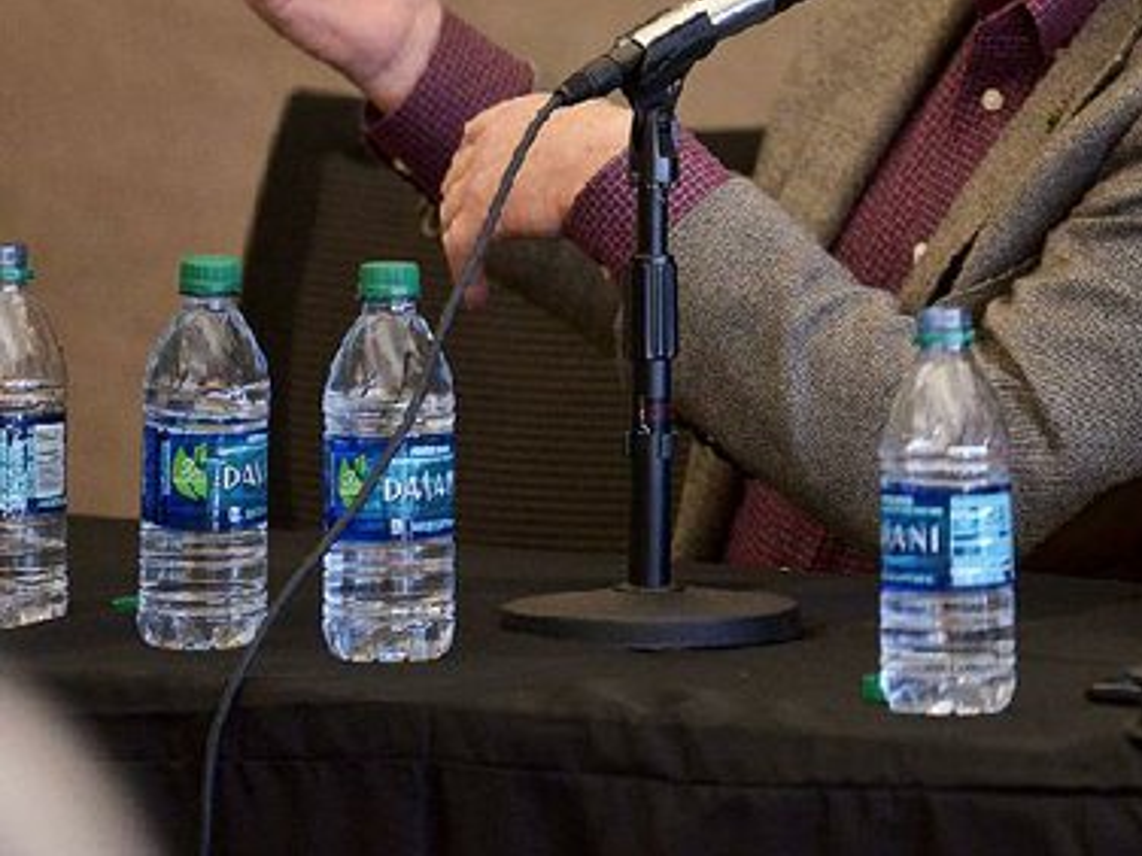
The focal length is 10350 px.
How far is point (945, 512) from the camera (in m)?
4.957
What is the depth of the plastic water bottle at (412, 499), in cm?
515.3
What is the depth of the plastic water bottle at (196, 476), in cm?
522.3
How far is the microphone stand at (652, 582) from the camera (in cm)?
515.7
